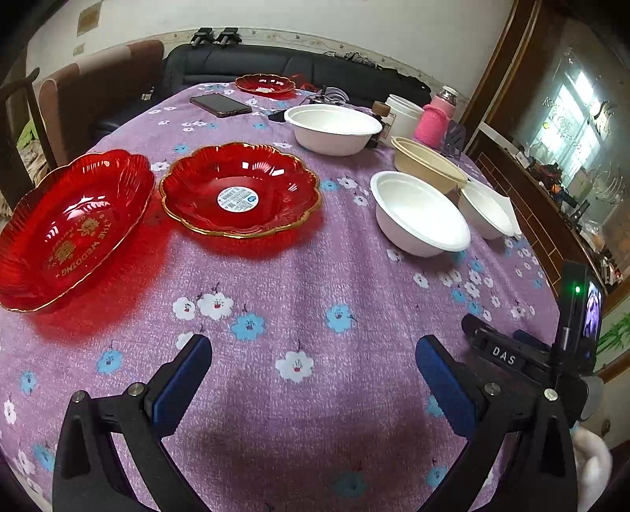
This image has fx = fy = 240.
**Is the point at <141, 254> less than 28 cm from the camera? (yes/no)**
Yes.

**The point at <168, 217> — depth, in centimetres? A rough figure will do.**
20 cm.

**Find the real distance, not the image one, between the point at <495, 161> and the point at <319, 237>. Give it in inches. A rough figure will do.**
53 in.

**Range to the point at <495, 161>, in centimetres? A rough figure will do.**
96 cm.

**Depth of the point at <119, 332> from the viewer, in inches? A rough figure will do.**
5 in.

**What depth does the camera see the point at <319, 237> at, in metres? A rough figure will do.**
0.23 m.

